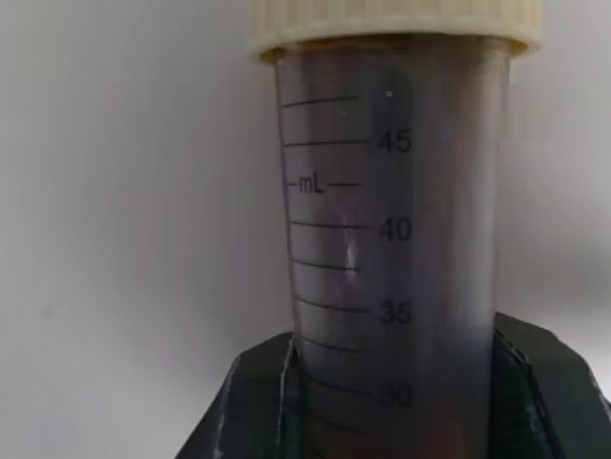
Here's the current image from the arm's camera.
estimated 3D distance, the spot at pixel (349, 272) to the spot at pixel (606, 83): 5cm.
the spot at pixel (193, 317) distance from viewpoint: 10cm.
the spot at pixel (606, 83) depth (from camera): 9cm.
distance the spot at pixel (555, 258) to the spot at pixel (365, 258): 4cm.
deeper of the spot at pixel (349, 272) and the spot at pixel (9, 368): The spot at pixel (9, 368).
